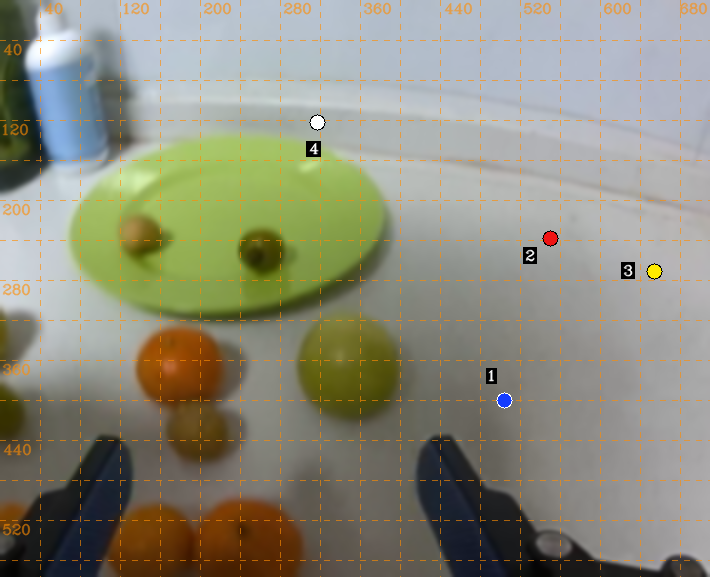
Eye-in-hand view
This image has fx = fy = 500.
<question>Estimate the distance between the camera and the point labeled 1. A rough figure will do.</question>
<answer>26 cm</answer>
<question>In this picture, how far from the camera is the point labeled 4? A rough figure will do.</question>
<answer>44 cm</answer>
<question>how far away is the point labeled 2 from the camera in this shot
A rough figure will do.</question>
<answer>38 cm</answer>
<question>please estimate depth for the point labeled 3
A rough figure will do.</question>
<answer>36 cm</answer>
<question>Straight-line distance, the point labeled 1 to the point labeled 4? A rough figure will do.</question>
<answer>30 cm</answer>
